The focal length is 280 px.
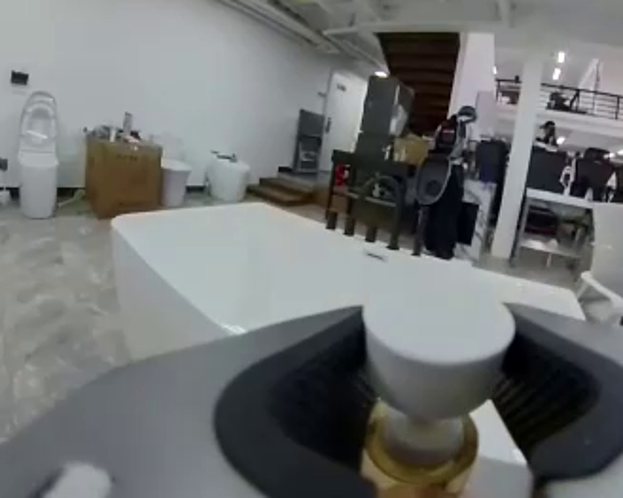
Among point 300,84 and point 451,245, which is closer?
point 451,245

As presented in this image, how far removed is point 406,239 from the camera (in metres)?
3.010

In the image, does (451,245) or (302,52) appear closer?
(451,245)

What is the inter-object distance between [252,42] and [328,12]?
114.8cm

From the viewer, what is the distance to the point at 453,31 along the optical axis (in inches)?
96.45

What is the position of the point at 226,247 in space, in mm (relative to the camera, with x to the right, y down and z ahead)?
(-271, -1, 971)

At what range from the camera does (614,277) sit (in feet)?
2.519

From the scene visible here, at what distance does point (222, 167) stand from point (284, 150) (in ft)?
4.555

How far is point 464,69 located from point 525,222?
2.044m

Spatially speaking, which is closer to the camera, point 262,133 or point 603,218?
point 603,218

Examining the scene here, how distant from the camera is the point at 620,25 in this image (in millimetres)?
1102

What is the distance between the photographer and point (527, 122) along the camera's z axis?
212.3cm

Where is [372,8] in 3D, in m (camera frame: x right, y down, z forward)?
(0.510, -2.866, 2.628)

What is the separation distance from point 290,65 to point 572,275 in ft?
15.935

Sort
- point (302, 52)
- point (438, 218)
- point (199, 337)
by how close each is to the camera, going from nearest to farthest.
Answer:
point (199, 337) → point (438, 218) → point (302, 52)

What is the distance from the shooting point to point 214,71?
3.299 m

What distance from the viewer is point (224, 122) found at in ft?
12.146

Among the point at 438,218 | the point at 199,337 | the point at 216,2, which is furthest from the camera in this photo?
the point at 216,2

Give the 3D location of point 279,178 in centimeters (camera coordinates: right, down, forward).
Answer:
(-51.5, -103.6, 441.8)

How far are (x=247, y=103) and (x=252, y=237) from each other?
3.422 metres

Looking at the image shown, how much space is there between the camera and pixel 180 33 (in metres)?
2.795

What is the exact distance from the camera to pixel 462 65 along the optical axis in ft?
8.465

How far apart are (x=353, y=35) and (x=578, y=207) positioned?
158.67 inches
